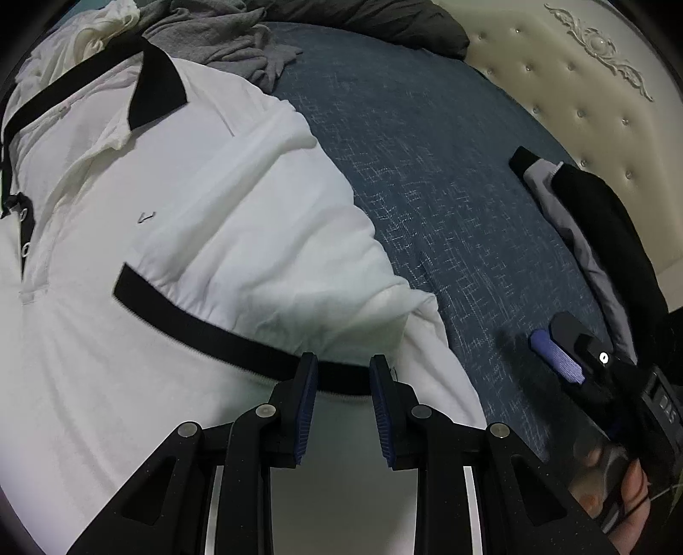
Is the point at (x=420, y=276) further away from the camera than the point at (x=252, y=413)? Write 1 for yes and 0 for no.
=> 1
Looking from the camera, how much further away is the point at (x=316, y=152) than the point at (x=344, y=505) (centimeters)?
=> 7.4
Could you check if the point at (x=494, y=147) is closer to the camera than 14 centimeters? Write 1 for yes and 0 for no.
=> 0
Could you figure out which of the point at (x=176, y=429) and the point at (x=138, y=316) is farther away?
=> point at (x=138, y=316)
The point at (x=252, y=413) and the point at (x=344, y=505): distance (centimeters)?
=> 7.6
